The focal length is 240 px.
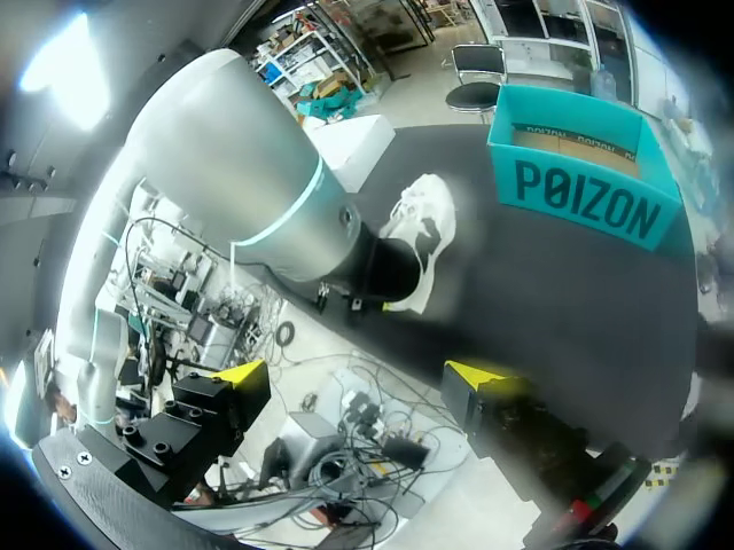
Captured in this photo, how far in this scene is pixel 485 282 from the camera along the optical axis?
0.402 m

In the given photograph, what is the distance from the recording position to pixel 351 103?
2.867 metres

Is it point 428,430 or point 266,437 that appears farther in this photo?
point 266,437

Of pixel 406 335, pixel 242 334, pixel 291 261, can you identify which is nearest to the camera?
pixel 291 261

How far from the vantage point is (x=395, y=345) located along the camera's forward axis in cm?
44.8

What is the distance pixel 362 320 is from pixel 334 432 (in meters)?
0.871

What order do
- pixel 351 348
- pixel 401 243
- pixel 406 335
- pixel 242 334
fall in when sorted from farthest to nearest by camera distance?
pixel 242 334, pixel 351 348, pixel 406 335, pixel 401 243

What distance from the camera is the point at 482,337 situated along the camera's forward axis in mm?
368

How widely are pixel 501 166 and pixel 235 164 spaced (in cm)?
43.3

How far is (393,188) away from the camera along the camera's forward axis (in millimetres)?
626

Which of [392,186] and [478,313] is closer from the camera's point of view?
[478,313]

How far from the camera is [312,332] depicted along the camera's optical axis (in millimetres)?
1585

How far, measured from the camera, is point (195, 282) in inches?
111.85

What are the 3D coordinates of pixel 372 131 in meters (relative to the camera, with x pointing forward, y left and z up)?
(0.661, -0.041, 0.460)

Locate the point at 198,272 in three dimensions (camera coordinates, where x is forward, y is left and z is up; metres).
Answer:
(3.192, 2.495, 0.087)

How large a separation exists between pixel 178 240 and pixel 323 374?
361.1 cm

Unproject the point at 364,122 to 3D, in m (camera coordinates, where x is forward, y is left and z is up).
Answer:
(0.702, -0.017, 0.530)

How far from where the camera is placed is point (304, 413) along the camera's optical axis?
1.104 meters

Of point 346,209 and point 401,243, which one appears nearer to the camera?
point 346,209

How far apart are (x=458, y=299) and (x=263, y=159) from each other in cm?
39.9

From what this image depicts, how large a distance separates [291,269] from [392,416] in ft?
3.398

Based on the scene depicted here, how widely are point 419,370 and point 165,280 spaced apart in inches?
164.51

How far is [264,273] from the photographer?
79.2cm
